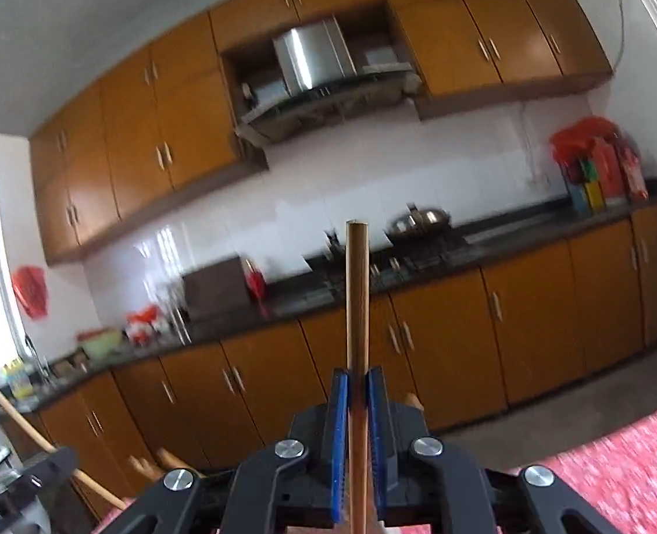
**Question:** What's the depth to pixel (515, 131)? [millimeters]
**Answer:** The camera sees pixel (515, 131) at a depth of 1728mm.

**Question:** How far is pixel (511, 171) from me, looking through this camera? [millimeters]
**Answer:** Along the camera's viewing axis, pixel (511, 171) is 1759mm out.

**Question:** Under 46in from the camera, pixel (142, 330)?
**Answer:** No

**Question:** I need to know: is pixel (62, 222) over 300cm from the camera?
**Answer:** No

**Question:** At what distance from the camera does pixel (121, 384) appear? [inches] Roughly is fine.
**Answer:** Seen from the camera, pixel (121, 384) lies at a depth of 64in.

